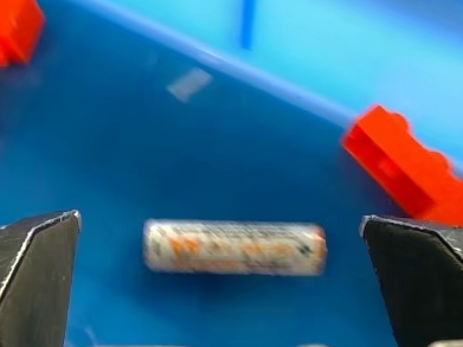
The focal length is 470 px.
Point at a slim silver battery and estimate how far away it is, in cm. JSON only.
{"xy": [178, 246], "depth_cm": 12.6}
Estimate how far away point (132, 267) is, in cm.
13.7
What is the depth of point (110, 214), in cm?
14.2
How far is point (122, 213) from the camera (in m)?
0.142
